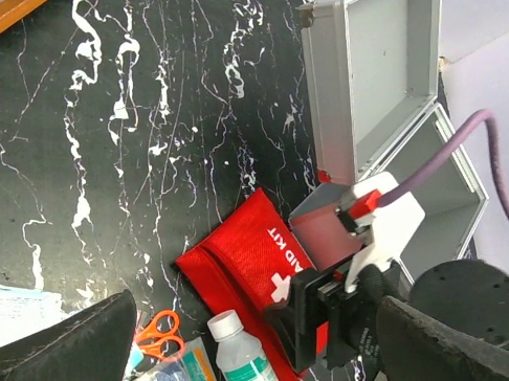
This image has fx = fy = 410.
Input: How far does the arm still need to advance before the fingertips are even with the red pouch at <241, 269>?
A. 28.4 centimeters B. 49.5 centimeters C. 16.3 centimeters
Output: C
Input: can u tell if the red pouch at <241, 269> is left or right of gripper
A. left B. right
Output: A
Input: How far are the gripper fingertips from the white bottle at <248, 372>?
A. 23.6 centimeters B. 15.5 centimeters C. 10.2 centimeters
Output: A
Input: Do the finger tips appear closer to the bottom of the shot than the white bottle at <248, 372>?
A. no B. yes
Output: A
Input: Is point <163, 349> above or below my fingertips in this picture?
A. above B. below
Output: B
